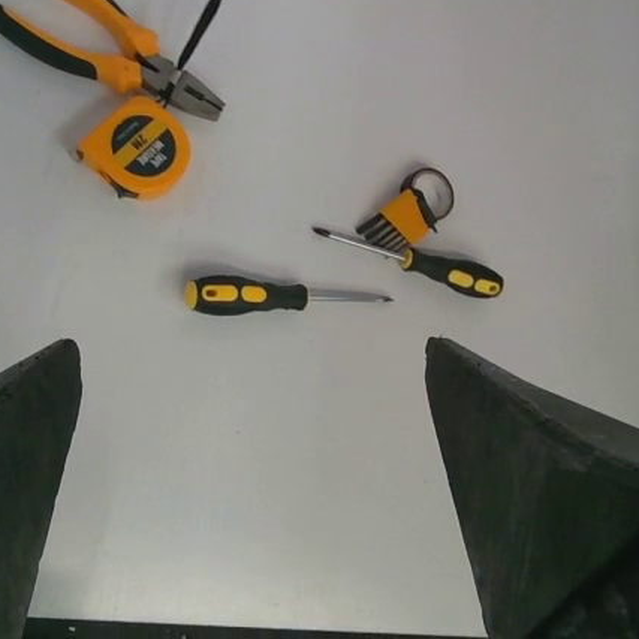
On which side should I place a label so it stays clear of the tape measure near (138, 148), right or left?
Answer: right
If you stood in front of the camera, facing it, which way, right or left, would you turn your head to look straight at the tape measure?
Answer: right
